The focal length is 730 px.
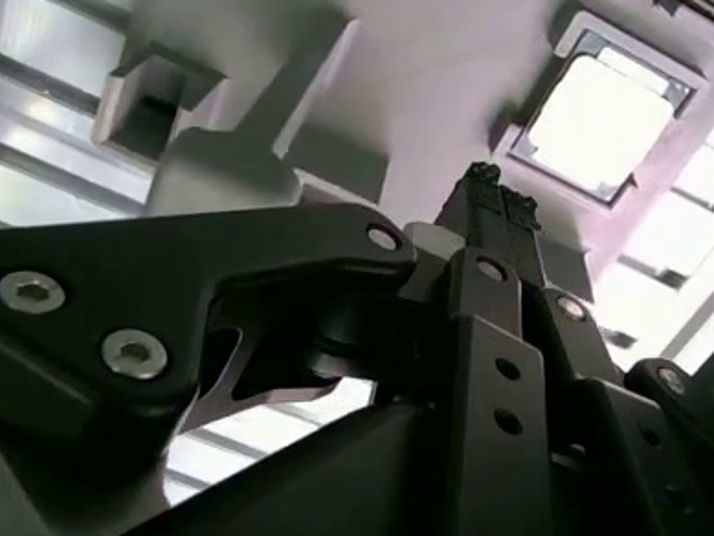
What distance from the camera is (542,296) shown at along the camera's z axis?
0.12 meters

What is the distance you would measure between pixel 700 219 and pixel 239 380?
0.26 meters

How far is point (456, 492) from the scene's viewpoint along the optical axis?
0.225 feet

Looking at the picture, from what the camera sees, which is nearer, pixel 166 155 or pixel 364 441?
pixel 364 441

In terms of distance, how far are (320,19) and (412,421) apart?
8.55 inches

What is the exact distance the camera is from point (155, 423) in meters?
0.07

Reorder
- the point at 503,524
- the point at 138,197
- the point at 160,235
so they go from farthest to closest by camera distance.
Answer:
the point at 138,197 → the point at 160,235 → the point at 503,524

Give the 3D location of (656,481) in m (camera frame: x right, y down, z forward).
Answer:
(0.034, 0.025, 0.081)

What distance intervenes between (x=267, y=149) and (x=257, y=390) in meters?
0.08

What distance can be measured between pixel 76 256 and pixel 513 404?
0.05 metres

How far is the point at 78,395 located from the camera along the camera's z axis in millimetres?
69

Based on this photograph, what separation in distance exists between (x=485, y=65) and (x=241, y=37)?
93 mm

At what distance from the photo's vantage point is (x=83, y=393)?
0.227 feet

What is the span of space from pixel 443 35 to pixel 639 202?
10.6 cm

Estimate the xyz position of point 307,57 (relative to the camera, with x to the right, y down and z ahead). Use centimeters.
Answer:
(-1.5, -6.4, 22.5)

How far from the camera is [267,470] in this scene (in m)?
0.07

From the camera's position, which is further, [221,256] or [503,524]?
[221,256]

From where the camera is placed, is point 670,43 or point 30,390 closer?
point 30,390

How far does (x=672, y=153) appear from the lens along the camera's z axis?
279 millimetres

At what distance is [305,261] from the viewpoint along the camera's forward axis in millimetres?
100

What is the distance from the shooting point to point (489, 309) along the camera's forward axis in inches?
4.17

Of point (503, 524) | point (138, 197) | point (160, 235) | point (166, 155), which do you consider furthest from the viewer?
point (138, 197)

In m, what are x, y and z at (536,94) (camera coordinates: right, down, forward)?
(0.069, -0.067, 0.275)
